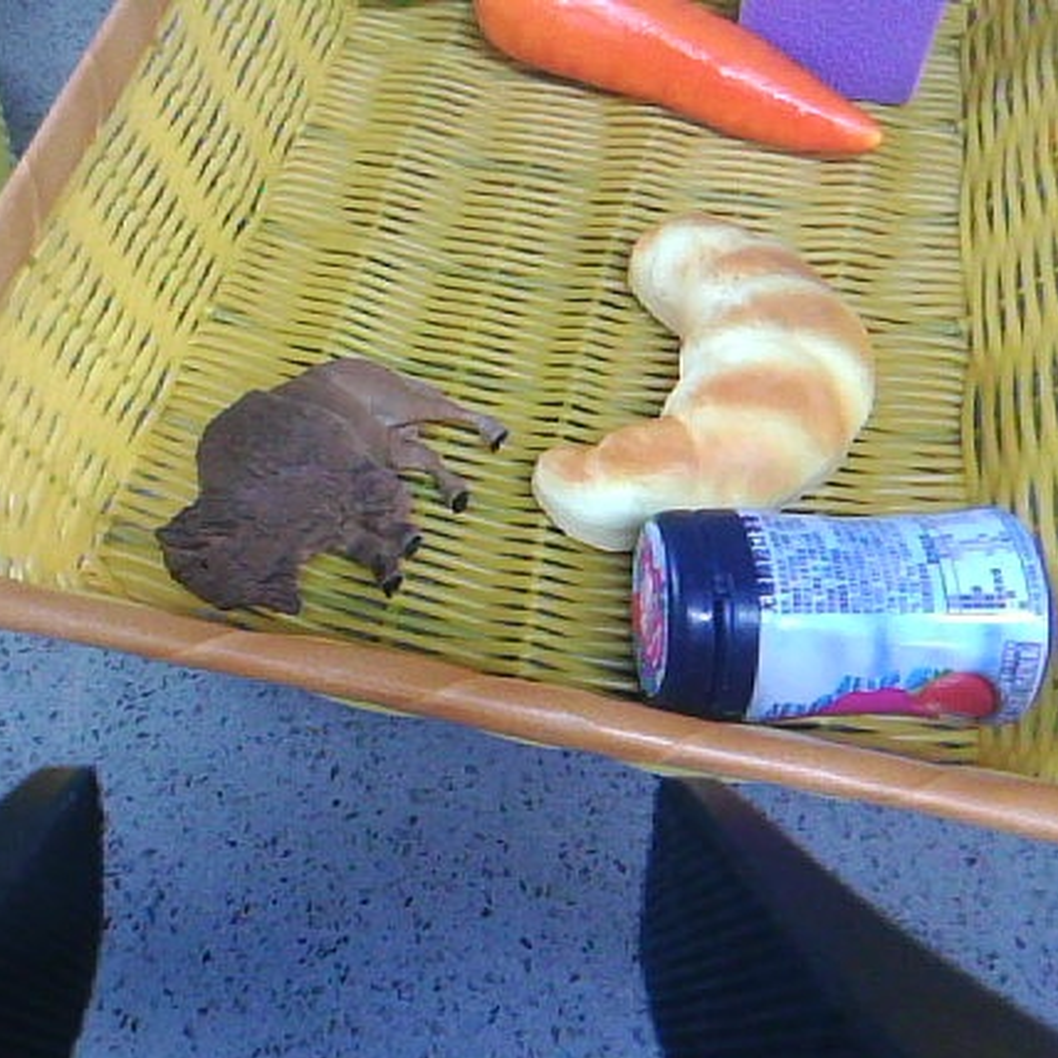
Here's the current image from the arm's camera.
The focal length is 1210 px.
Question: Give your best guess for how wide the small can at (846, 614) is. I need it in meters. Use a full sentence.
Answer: A gripper closing on the small can at (846, 614) needs an opening of about 0.043 m.

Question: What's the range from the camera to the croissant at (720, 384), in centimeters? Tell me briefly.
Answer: The croissant at (720, 384) sits 30.2 cm from the camera.

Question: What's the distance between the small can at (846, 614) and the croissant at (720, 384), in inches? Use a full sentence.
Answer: The croissant at (720, 384) lies at a distance from the small can at (846, 614) of about 2.9 in.

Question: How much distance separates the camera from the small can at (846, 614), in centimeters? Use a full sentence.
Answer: The z-distance from the camera to the small can at (846, 614) is 25.5 cm.

